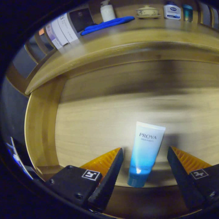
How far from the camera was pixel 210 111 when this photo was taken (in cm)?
9.4

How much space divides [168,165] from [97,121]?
0.459 ft

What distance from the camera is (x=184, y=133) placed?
10.5 cm

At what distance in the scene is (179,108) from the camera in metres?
0.12

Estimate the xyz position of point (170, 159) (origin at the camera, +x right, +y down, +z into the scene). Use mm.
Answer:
(73, 79, 95)

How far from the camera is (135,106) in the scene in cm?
15.3

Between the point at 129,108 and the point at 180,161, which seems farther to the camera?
the point at 129,108

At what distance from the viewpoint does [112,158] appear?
112mm

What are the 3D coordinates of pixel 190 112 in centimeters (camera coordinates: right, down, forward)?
(12.0, 0.5, 11.1)

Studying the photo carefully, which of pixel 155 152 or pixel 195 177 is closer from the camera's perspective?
pixel 195 177

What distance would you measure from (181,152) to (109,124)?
0.12m

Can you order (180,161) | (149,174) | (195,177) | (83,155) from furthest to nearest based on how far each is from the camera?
(83,155) > (149,174) > (180,161) > (195,177)

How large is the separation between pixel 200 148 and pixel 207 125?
4.5 centimetres

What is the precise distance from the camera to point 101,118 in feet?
0.56

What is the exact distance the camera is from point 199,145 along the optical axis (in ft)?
0.28

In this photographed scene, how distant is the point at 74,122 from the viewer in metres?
0.20

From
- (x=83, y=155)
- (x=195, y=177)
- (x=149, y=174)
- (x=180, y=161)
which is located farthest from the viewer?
(x=83, y=155)

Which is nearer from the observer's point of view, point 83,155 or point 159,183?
point 159,183

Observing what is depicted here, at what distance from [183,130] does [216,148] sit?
0.07 metres

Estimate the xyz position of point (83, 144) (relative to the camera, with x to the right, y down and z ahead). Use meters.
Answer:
(-0.055, 0.071, 0.170)

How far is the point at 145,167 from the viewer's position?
4.07 inches

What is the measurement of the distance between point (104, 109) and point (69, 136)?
0.10 metres

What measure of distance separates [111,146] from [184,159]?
106 mm
